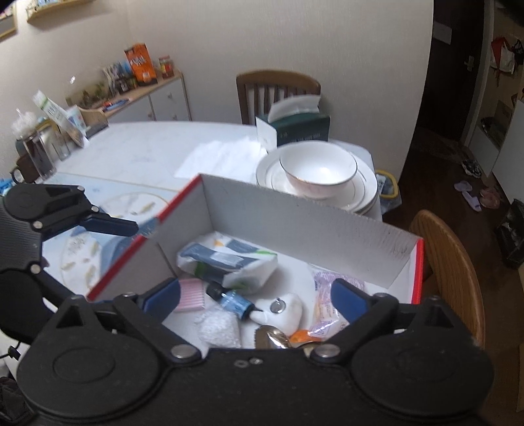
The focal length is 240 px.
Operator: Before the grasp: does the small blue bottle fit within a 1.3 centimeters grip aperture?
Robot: nope
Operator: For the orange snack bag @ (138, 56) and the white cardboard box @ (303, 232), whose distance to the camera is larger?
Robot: orange snack bag
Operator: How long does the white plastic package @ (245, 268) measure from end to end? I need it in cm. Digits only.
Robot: 11.0
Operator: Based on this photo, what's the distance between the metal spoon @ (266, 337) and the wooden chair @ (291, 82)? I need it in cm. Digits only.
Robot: 111.8
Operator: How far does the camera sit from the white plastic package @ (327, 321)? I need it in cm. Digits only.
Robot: 22.9
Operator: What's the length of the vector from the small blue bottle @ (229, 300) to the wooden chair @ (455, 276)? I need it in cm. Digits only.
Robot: 34.0
